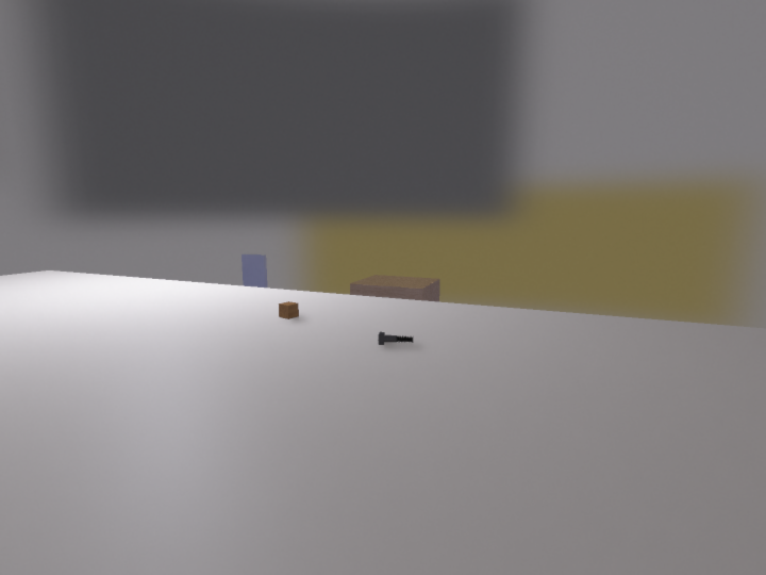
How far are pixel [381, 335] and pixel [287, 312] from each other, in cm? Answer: 16.9 cm
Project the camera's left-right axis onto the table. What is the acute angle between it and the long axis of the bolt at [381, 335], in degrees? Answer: 6°
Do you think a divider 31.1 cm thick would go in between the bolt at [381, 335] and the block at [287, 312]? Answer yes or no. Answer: no
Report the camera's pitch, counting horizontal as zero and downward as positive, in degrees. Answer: 10°
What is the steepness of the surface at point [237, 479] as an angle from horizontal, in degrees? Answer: 0°
